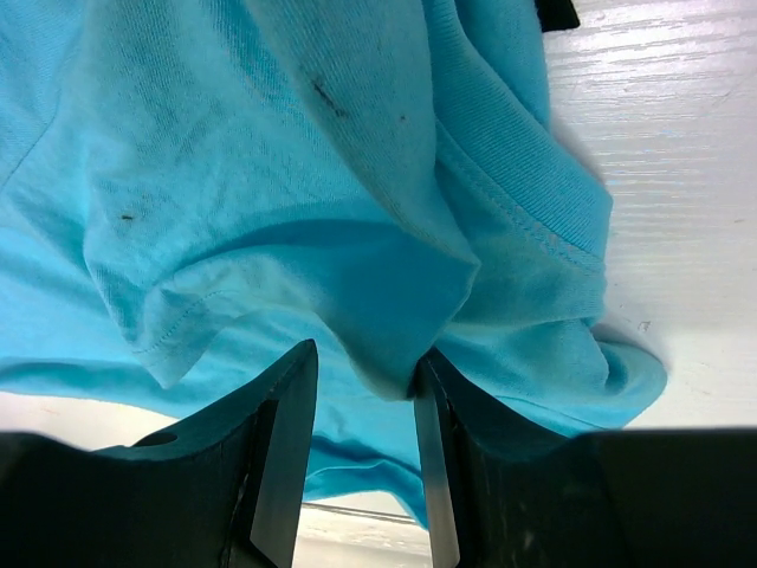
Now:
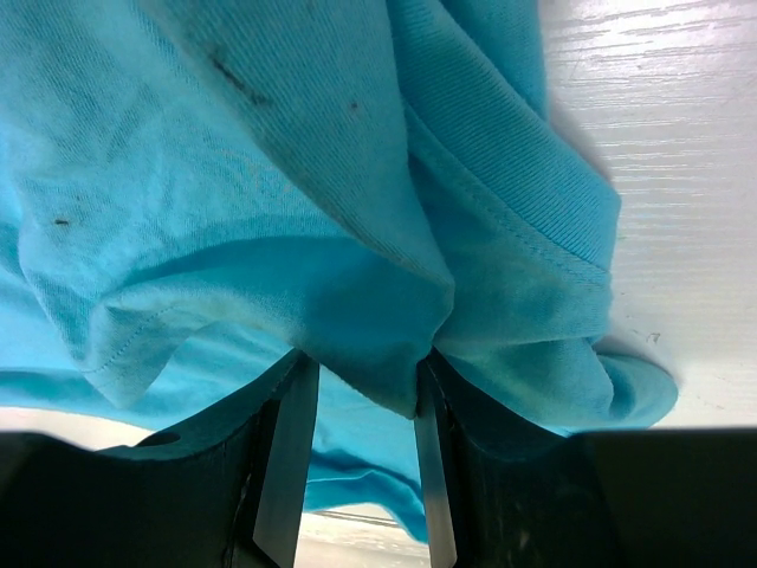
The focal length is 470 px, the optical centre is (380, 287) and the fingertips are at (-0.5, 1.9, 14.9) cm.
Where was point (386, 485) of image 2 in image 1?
[396, 476]
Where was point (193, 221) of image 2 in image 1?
[240, 217]
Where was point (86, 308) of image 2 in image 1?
[139, 295]
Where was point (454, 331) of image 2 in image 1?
[468, 316]
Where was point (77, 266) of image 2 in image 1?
[133, 258]
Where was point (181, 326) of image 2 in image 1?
[222, 313]
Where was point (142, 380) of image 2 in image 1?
[186, 361]
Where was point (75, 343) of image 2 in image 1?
[128, 326]
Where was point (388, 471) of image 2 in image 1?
[399, 462]
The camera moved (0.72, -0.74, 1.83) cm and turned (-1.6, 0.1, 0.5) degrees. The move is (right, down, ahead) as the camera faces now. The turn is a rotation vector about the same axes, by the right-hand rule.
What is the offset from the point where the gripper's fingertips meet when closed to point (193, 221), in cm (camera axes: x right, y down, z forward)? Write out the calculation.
Same point in image 1: (240, 217)
Lens distortion: small
With the camera's turn undone = (240, 217) rotated by (1.6, -0.1, -0.5) degrees = (238, 205)
Disparity in x = 238 − 193 = 45 px
Pixels from centre = 238 − 380 = -142 px
Depth = (focal length × move right − pixels from centre × move ahead) / disparity = (470 × 0.72 − (-142) × 1.83) / 45 = (338.4 − (-259.86)) / 45 = 598.26 / 45 = 13.3 cm
Right of the camera = (x − centre x) × depth / focal length = (193 − 380) × 13.3 / 470 = -5.3 cm
Down from the camera = (y − centre y) × depth / focal length = (221 − 287) × 13.3 / 470 = -1.9 cm
From the fingertips = (right, down, depth) − fingertips = (-5.3, -1.9, 13.3) − (-0.5, 1.9, 14.9) = (-4.8, -3.8, -1.6) cm
If I closed now, would that point be between the fingertips? no
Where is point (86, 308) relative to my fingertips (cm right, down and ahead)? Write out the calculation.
Same point in image 1: (139, 295)
Lens distortion: small
With the camera's turn undone = (139, 295) rotated by (1.6, -0.1, -0.5) degrees = (138, 284)
Disparity in x = 138 − 86 = 52 px
Pixels from centre = 138 − 380 = -242 px
Depth = (focal length × move right − pixels from centre × move ahead) / disparity = (470 × 0.72 − (-242) × 1.83) / 52 = (338.4 − (-442.86)) / 52 = 781.26 / 52 = 15.0 cm
Right of the camera = (x − centre x) × depth / focal length = (86 − 380) × 15.0 / 470 = -9.4 cm
Down from the camera = (y − centre y) × depth / focal length = (308 − 287) × 15.0 / 470 = 0.7 cm
From the fingertips = (right, down, depth) − fingertips = (-9.4, 0.7, 15.0) − (-0.5, 1.9, 14.9) = (-8.9, -1.2, 0.1) cm
If I closed now, would that point be between the fingertips? no
